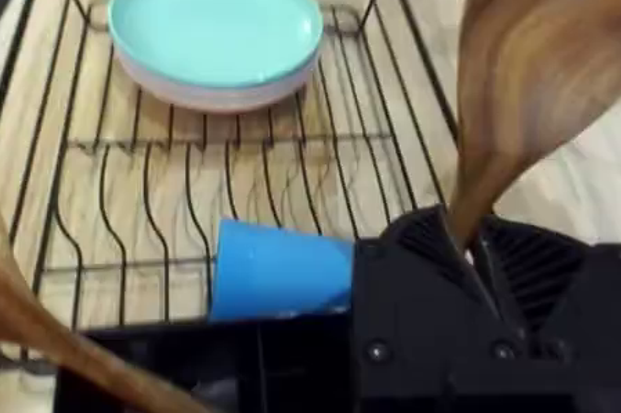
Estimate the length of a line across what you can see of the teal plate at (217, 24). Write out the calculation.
Real size ≈ 17.5 cm
Edges: (109, 23), (322, 23)
Apparent size = 322 - 109 = 213 px
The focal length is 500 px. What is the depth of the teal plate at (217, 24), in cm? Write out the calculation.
Distance from the camera = focal length * real size / apparent size = 500 * 17.5 / 213 = 41.1 cm
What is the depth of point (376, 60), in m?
0.533
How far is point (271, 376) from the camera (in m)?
0.294
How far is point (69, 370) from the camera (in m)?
0.197
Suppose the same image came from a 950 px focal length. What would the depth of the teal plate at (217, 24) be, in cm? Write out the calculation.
Distance from the camera = focal length * real size / apparent size = 950 * 17.5 / 213 = 78.1 cm
